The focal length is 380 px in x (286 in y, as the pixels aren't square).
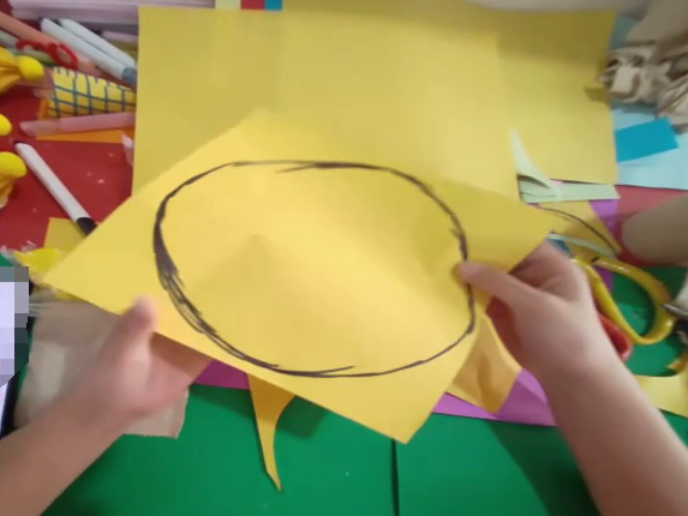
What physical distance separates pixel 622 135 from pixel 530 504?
409mm

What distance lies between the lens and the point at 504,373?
0.950 feet

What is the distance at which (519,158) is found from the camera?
1.201ft

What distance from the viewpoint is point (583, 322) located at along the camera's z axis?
0.763 ft

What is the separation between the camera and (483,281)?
0.825 feet

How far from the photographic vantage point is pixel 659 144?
41.4 centimetres

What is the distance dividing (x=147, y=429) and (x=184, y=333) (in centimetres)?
12.8

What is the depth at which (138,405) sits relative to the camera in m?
0.179

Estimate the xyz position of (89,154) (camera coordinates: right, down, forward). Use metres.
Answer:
(-0.208, -0.111, 0.309)

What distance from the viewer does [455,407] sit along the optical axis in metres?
0.267

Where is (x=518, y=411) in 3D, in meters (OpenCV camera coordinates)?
(0.129, 0.152, 0.278)

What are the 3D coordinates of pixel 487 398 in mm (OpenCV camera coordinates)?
(106, 138, 276)

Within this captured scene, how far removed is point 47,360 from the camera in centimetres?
22.6

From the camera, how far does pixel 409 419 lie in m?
0.196
